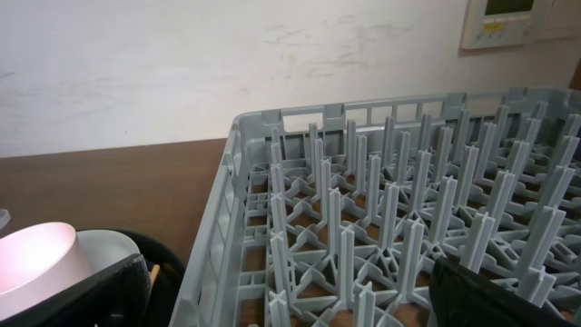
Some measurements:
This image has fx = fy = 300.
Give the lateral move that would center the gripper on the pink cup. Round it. 22 cm left
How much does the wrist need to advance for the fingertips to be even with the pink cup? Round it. 12 cm
